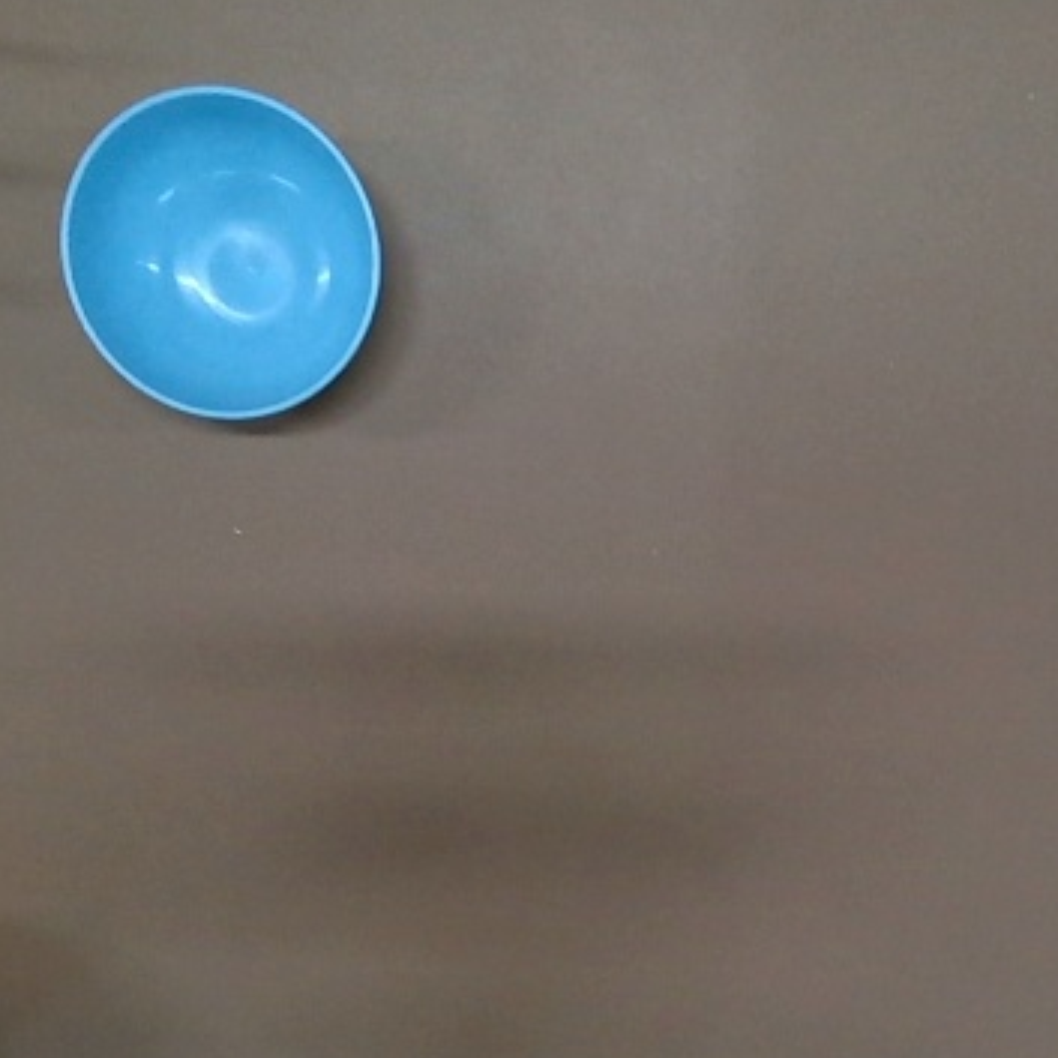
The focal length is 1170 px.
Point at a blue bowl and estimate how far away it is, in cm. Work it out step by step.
Position in the image: (220, 226)
Edges: (220, 88), (220, 418)
Span in pixels = 418 - 88 = 330 px
Physical span ≈ 13.6 cm
Depth = focal length · physical span / span in pixels = 1170 · 13.6 / 330 = 48.2 cm
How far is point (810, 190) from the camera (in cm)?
54.0
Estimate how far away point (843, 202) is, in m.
0.541
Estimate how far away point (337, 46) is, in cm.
51.8
